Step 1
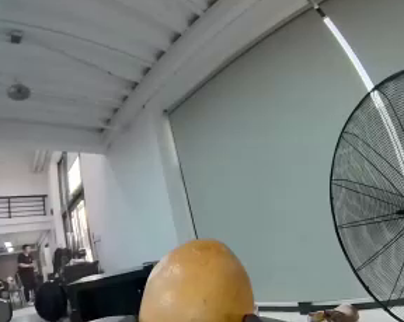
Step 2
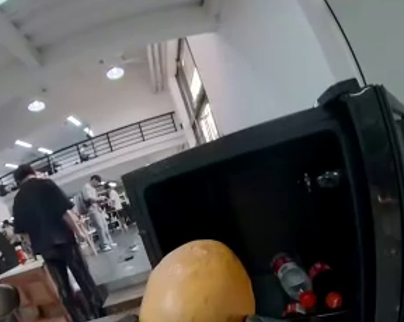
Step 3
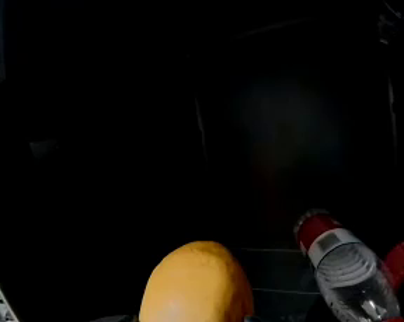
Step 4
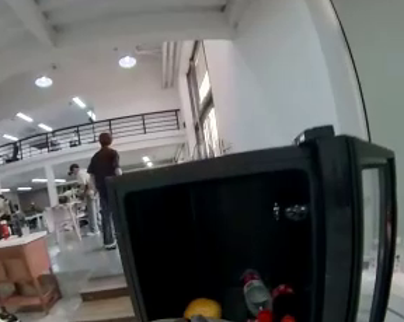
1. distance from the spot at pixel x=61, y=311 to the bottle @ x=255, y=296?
Approx. 2.25 m
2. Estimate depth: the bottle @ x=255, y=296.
Approx. 0.47 m
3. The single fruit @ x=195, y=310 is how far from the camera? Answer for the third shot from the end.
Approx. 0.08 m
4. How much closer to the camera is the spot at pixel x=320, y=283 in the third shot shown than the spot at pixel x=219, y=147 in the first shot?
1.86 m
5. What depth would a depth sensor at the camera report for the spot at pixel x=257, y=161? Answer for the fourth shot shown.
Approx. 0.33 m
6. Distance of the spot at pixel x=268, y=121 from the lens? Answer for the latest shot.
Approx. 2.05 m
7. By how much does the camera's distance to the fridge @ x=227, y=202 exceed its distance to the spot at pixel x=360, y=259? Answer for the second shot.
Approx. 0.37 m
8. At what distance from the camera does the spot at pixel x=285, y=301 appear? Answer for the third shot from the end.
Approx. 0.45 m
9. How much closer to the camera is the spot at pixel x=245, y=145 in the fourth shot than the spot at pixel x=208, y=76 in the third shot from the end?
0.72 m
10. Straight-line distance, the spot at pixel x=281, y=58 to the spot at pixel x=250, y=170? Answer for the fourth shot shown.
Approx. 1.74 m
